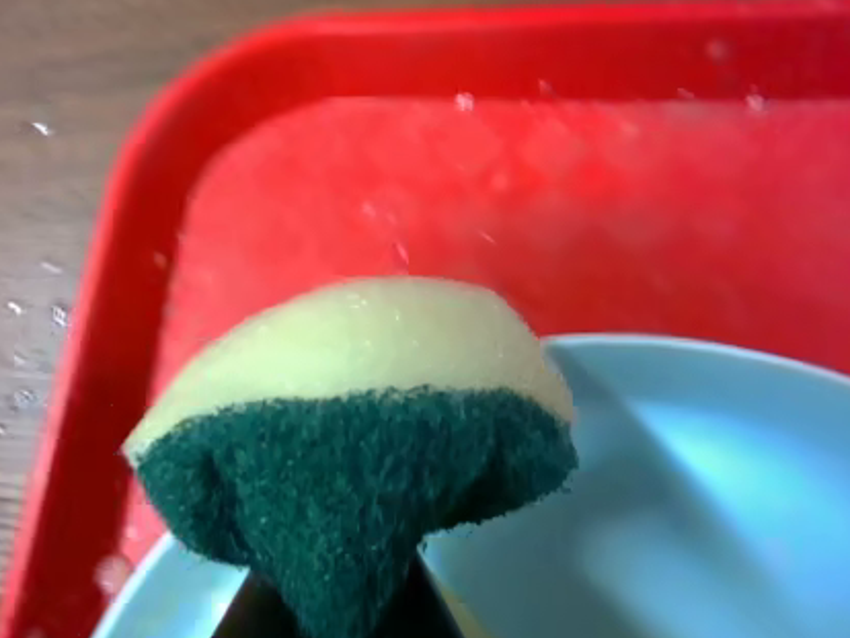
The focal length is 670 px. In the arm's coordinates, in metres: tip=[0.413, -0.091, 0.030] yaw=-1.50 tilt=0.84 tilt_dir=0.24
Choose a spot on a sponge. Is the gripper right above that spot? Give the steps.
Sponge: pixel (358, 427)
Going straight down, the gripper lands at: (336, 553)
Gap right in the picture ≈ 0.009 m
Gap up in the picture ≈ 0.010 m
Picture right, in the arm's axes = (cos(yaw), sin(yaw)) = (cos(-1.50), sin(-1.50)) = (0.071, -0.997)
Picture up, in the arm's axes = (-sin(yaw), cos(yaw)) = (0.997, 0.071)
Move = gap right × picture right + gap up × picture up = 0.009 × (0.071, -0.997) + 0.010 × (0.997, 0.071) = (0.011, -0.008) m
Target = tip + move = (0.413, -0.091) + (0.011, -0.008) = (0.424, -0.099) m
Distance to move = √(0.011² + (-0.008)²) = 0.014 m
Lined up (within 0.02 m)? 0.014 < 0.02, so yes
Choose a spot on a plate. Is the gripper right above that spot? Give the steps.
Plate: pixel (760, 548)
Going straight down, the gripper lands at: (336, 553)
Gap right in the picture ≈ 0.068 m
Gap up in the picture ≈ 0.001 m
Picture right, in the arm's axes = (cos(yaw), sin(yaw)) = (cos(-1.50), sin(-1.50)) = (0.071, -0.997)
Picture up, in the arm's axes = (-sin(yaw), cos(yaw)) = (0.997, 0.071)
Move = gap right × picture right + gap up × picture up = 0.068 × (0.071, -0.997) + 0.001 × (0.997, 0.071) = (0.006, -0.068) m
Target = tip + move = (0.413, -0.091) + (0.006, -0.068) = (0.419, -0.159) m
Distance to move = √(0.006² + (-0.068)²) = 0.068 m
Lined up (within 0.02 m)? 0.068 ≥ 0.02, so no
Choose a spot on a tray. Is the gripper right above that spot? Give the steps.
Tray: pixel (701, 169)
Going straight down, the gripper lands at: (336, 553)
Gap right in the picture ≈ 0.072 m
Gap up in the picture ≈ 0.079 m
Picture right, in the arm's axes = (cos(yaw), sin(yaw)) = (cos(-1.50), sin(-1.50)) = (0.071, -0.997)
Picture up, in the arm's axes = (-sin(yaw), cos(yaw)) = (0.997, 0.071)
Move = gap right × picture right + gap up × picture up = 0.072 × (0.071, -0.997) + 0.079 × (0.997, 0.071) = (0.084, -0.066) m
Target = tip + move = (0.413, -0.091) + (0.084, -0.066) = (0.497, -0.157) m
Distance to move = √(0.084² + (-0.066)²) = 0.107 m
Lined up (within 0.02 m)? 0.107 ≥ 0.02, so no
